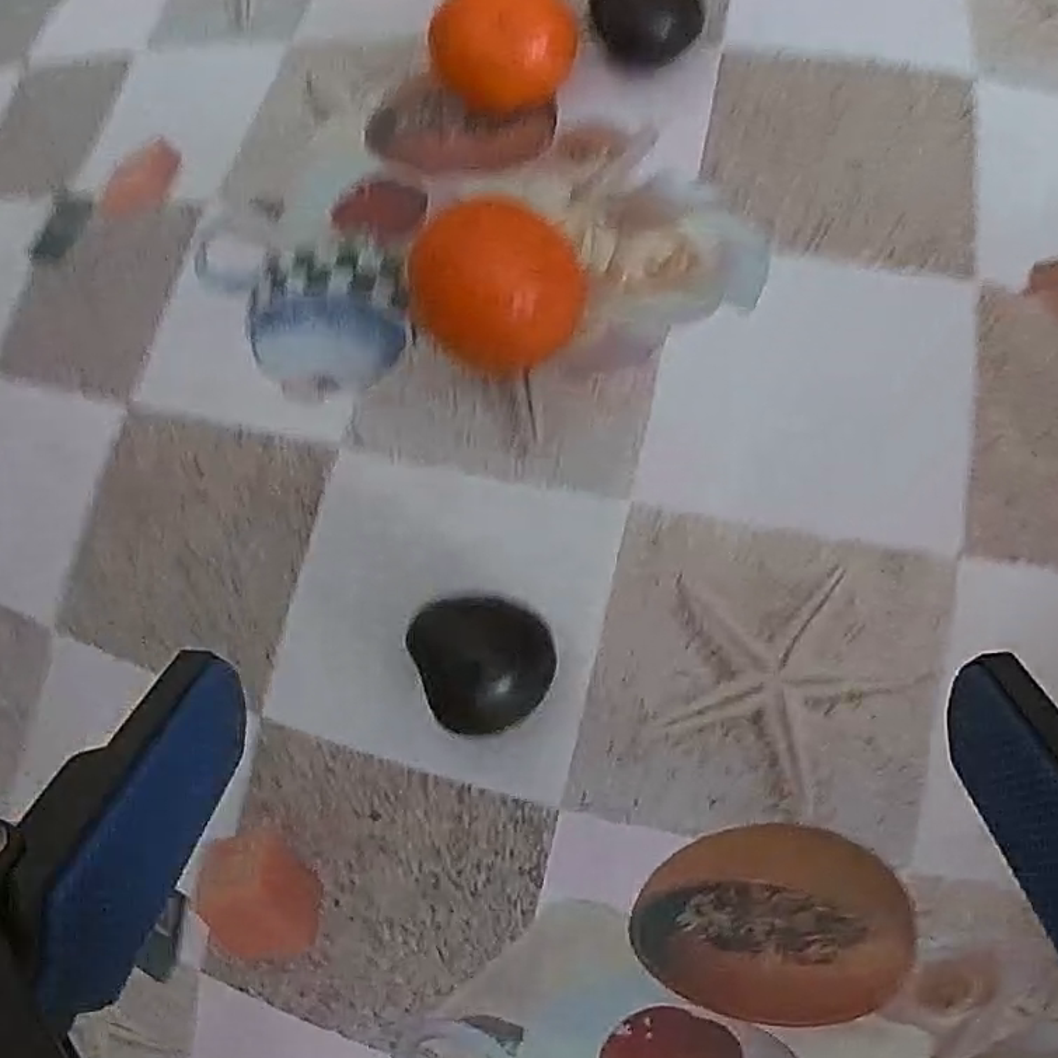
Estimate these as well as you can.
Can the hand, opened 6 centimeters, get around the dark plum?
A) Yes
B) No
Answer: A
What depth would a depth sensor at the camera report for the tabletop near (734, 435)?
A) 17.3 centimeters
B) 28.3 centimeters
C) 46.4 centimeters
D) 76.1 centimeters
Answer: A
